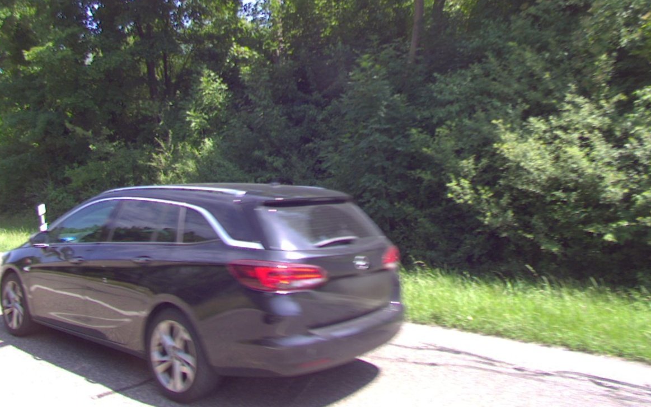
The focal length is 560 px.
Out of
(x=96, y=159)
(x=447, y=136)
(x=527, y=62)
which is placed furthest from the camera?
(x=96, y=159)

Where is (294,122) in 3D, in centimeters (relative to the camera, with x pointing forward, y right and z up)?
(1552, -88, 221)

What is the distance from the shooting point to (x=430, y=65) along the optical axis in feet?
40.2

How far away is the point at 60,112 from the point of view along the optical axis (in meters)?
19.8

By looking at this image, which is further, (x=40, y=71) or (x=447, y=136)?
(x=40, y=71)

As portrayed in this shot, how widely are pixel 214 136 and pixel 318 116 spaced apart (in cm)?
453

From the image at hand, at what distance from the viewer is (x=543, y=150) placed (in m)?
8.00

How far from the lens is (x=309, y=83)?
15.2 m

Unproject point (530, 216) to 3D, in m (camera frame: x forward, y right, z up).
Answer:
(8.74, 3.11, -0.19)

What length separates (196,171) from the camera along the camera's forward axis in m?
15.0

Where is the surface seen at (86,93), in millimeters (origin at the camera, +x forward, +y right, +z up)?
(18864, -8339, 3725)

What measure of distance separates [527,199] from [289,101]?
7.32 meters

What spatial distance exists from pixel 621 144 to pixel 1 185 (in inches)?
940

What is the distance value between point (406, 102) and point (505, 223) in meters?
2.96

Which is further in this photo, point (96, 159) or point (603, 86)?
point (96, 159)

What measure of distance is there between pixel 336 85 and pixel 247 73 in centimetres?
264

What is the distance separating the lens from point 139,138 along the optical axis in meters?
21.9

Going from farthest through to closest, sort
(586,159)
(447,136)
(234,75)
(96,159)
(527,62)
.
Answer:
(96,159) > (234,75) > (447,136) > (527,62) > (586,159)

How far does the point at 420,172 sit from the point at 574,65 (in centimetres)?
301

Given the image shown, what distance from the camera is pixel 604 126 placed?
7638mm

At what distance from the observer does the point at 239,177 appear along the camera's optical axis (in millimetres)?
14068

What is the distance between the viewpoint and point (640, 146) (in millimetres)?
7255
